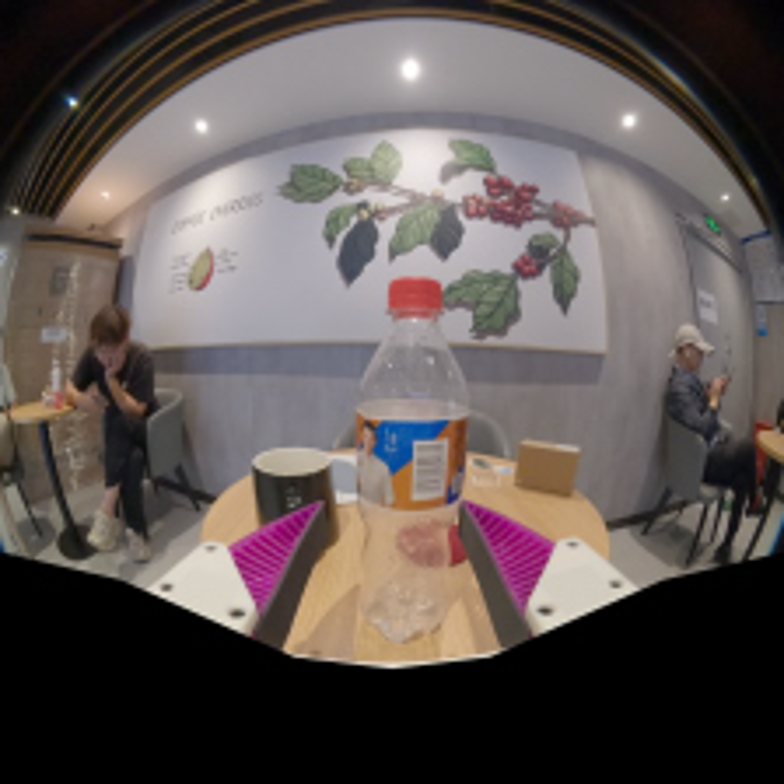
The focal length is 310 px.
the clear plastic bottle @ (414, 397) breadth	6.0 centimetres
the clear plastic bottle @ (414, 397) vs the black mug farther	the black mug
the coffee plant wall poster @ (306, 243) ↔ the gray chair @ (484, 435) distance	124.5 centimetres
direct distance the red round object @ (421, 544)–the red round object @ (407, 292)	14.7 centimetres
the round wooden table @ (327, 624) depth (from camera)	18.9 centimetres
